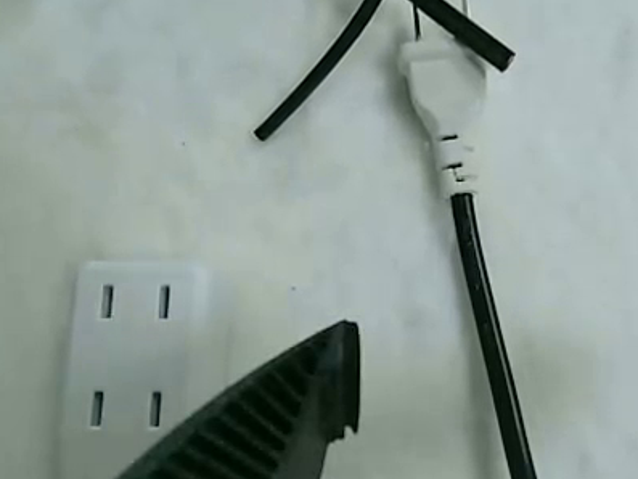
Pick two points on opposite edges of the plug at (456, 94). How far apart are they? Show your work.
Physical span ≈ 1.8 cm
Opposite edges: (414, 109), (486, 85)
Apparent span = sqrt((486 - 414)^2 + (109 - 85)^2) = 76 px
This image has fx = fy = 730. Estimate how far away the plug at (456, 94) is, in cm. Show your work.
Distance = focal length * physical span / apparent span = 730 * 1.8 / 76 = 17.3 cm
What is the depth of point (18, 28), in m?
0.197
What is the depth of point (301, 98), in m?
0.181
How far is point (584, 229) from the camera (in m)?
0.175
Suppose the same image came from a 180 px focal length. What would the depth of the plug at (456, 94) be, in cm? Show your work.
Distance = focal length * physical span / apparent span = 180 * 1.8 / 76 = 4.3 cm
